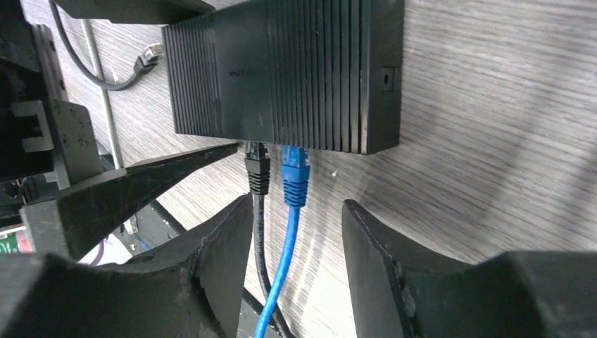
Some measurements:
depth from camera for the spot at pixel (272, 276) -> 214 mm
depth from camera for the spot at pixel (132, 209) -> 131 mm
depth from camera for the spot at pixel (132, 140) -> 313 mm
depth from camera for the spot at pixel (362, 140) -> 116 mm
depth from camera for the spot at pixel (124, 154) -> 334 mm
